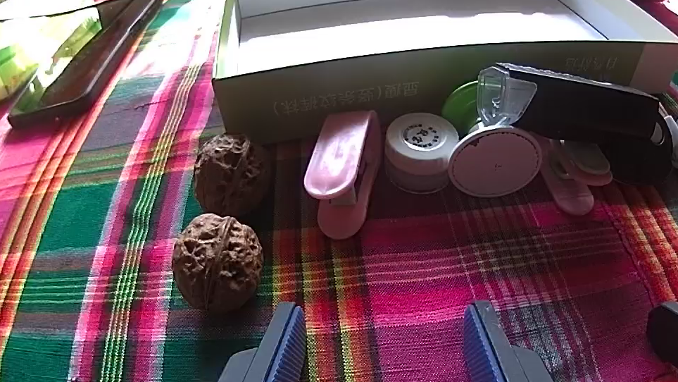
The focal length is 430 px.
In the photo, is the green-and-white box at pixel (386, 34) further right or further left than the phone?
right
Considering the location of the pink clip at pixel (343, 165), what displacement along the camera's left/right, up/down and forward/back would the phone at pixel (62, 88) need to reach it? Answer in m.
0.215 right, 0.069 down, 0.096 back
Looking at the picture, is the pink clip down or up from the green-and-white box at pixel (386, 34)? Just say which.
down
Judging by depth from the camera, is the pink clip farther or closer than the green-and-white box at pixel (386, 34)?
closer
